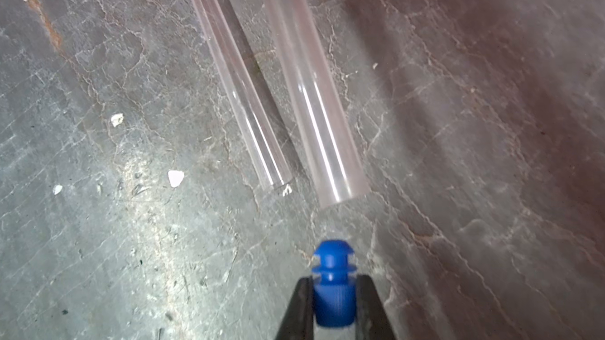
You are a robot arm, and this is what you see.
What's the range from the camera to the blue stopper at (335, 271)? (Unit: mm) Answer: 89 mm
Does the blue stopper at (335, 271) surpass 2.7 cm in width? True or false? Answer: false
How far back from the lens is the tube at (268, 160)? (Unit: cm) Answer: 16.1 cm
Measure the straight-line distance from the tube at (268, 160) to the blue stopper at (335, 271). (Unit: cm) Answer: 8.3 cm
